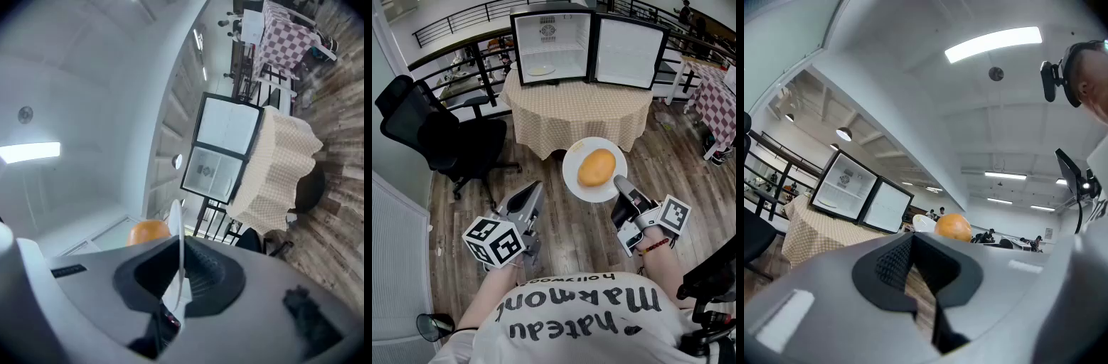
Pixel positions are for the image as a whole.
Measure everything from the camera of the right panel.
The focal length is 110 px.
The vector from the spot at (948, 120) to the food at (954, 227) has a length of 2.94 metres.
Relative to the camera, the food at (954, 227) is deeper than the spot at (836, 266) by 0.15 metres.
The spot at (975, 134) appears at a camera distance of 2.60 metres.
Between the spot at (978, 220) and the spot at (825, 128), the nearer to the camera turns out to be the spot at (825, 128).
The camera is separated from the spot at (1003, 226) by 4.73 metres.
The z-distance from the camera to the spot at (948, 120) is 2.54 metres.
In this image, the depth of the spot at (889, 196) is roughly 0.94 metres.
